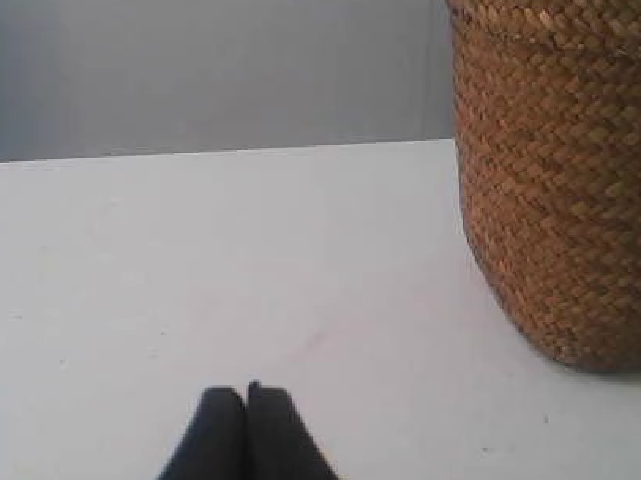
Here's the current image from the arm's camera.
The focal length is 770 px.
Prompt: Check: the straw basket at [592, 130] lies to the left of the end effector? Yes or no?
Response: no

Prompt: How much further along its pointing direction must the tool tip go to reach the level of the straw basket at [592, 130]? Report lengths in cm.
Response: 24.1 centimeters

